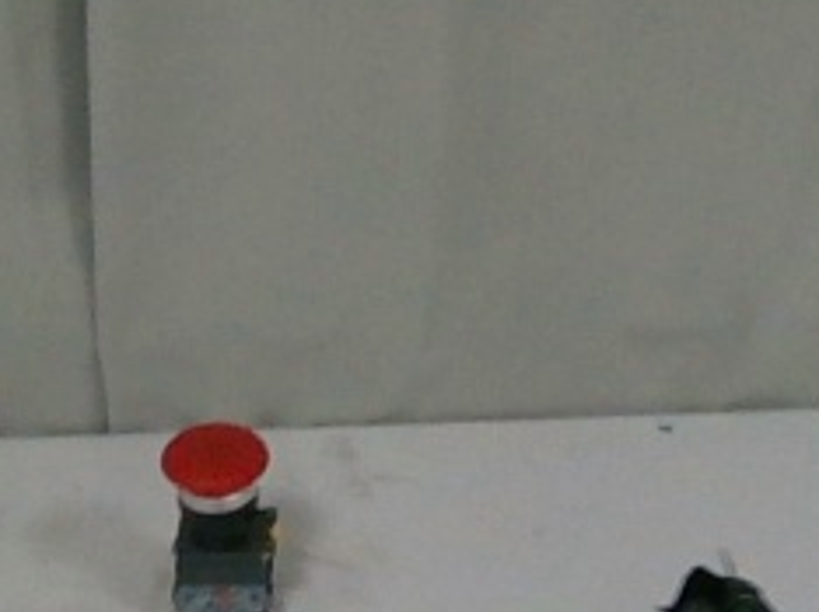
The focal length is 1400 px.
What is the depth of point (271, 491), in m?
0.582
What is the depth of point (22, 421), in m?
0.611
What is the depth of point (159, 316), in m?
0.567
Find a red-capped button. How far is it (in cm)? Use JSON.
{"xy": [218, 459], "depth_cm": 47.9}
